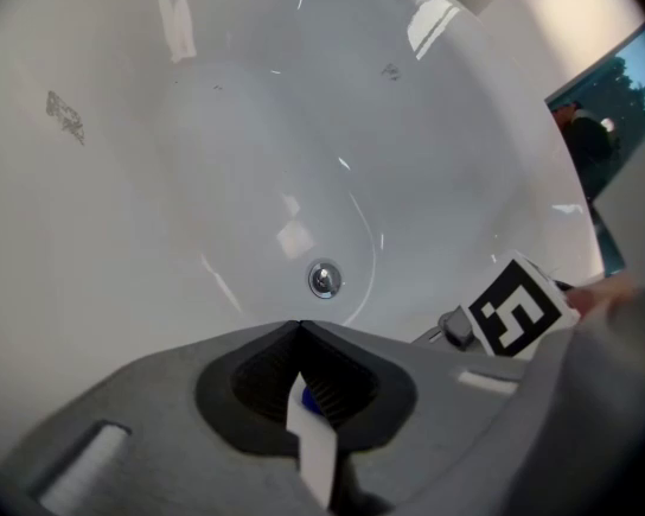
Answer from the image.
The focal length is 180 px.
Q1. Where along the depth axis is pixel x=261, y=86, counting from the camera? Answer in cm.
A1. approx. 33.0 cm

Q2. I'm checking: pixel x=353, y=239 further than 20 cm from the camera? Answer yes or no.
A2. yes

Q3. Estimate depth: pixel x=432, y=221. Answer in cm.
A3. approx. 34.6 cm

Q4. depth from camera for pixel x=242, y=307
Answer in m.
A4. approx. 0.292 m

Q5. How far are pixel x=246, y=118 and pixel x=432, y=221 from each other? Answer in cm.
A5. approx. 47.7 cm

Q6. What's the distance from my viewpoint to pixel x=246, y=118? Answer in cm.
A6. approx. 31.3 cm

